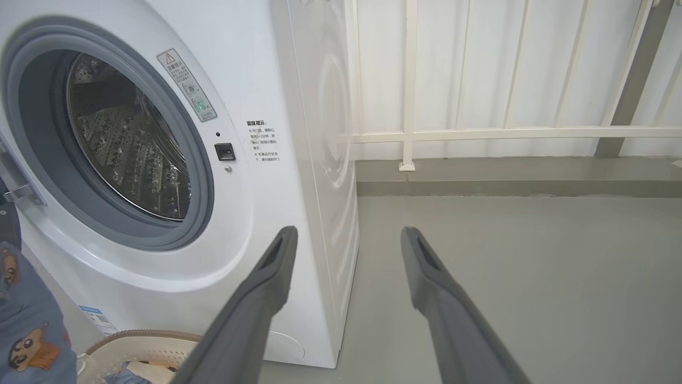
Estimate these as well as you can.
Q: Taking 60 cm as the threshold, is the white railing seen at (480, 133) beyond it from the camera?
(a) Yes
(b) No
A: (a)
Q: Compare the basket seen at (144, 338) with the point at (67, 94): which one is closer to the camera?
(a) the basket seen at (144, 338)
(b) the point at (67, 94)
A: (b)
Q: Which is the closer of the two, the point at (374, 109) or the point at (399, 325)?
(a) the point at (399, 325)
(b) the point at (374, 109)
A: (a)
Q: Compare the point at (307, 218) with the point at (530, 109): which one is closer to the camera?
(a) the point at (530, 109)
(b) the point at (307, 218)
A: (b)
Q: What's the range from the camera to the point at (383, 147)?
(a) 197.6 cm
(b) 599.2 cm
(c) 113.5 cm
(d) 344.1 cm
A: (c)
